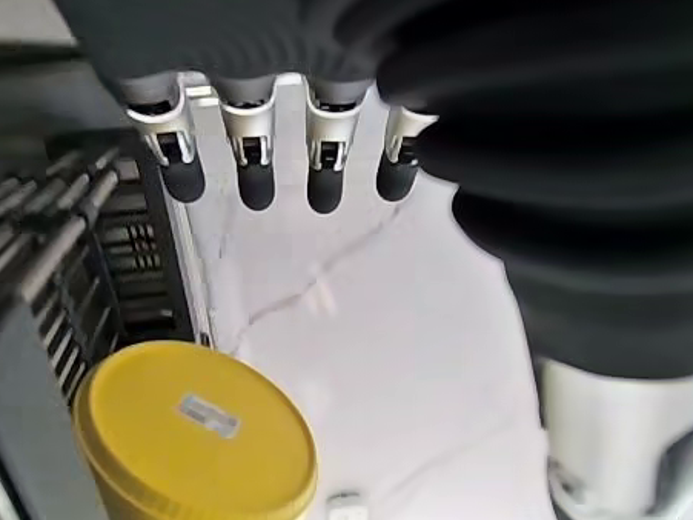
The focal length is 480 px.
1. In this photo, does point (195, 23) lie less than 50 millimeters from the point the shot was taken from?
no
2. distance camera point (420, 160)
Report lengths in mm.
77 millimeters, roughly.
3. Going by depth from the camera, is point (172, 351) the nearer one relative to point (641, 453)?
no
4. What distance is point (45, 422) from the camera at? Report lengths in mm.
104 millimeters, roughly.
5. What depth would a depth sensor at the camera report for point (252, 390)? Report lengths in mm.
383 millimeters from the camera.
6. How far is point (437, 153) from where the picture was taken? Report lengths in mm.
It's about 70 millimeters away.
